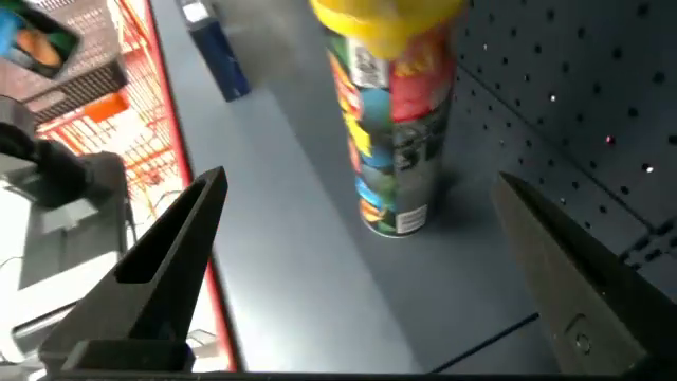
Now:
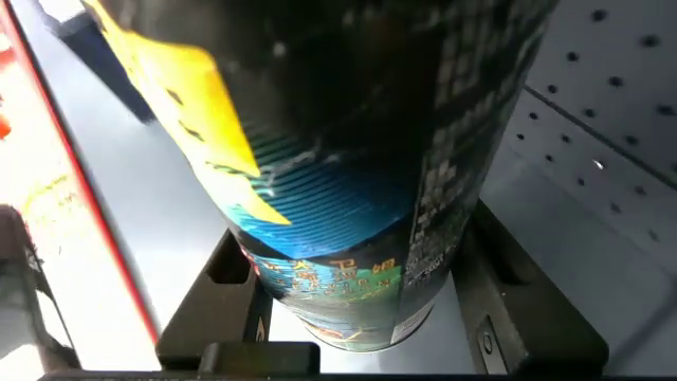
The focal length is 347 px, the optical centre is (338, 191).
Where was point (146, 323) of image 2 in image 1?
hidden
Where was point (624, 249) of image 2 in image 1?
hidden
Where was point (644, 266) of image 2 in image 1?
hidden
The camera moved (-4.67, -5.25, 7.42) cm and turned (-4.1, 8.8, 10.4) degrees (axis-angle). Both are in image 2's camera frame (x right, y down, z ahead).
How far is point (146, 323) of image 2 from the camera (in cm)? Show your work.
Match in image 1: hidden, so can't triangulate
Depth by eye ≈ 25.6 cm
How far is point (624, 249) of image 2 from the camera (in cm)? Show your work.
Match in image 1: hidden, so can't triangulate
Depth by eye ≈ 24.0 cm
